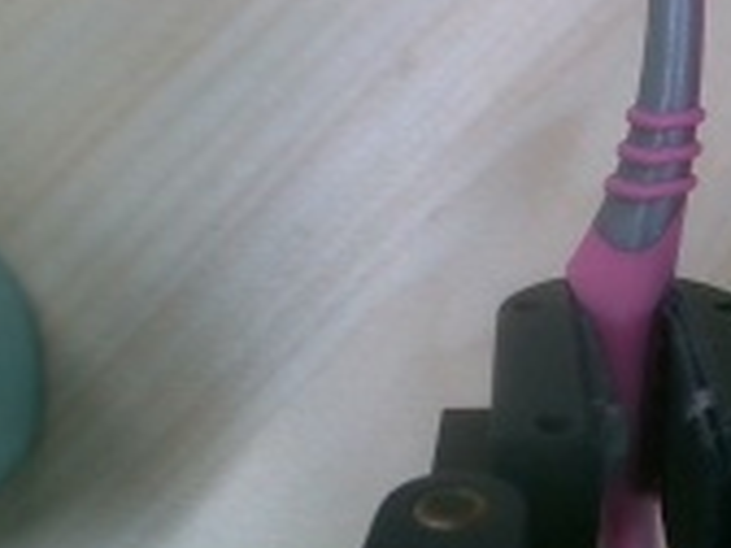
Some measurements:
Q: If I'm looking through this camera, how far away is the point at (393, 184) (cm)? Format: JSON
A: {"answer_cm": 17.2}
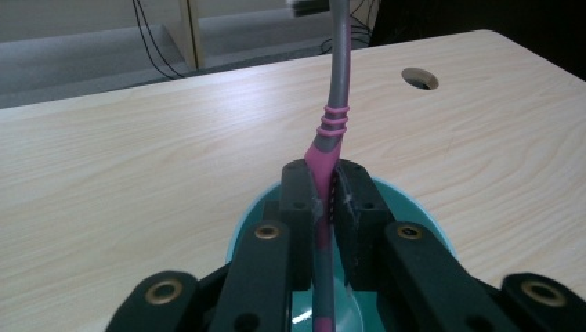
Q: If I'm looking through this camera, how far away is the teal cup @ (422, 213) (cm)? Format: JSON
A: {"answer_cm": 12.7}
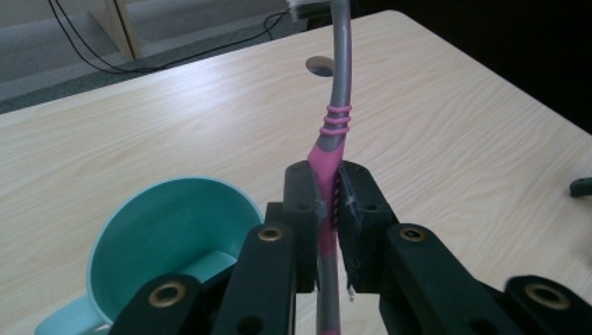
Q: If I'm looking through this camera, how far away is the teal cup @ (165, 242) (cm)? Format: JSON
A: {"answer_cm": 20.8}
